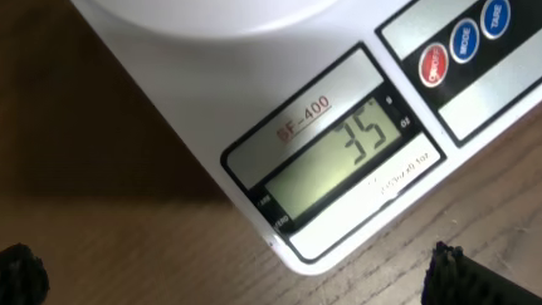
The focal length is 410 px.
How far into the scene is the spot at (x=331, y=180), counting from the camera? No need to be exact.
It's about 6in away.
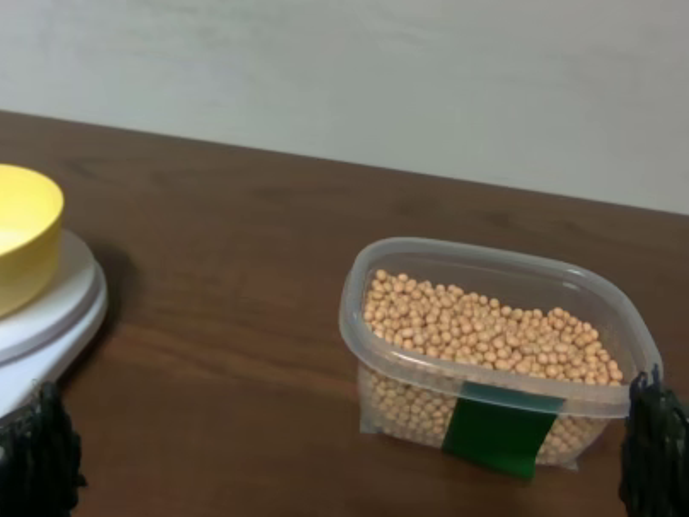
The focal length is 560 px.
How far into the scene is the spot at (x=173, y=219), counting from the camera? No need to be exact.
It's about 19in away.
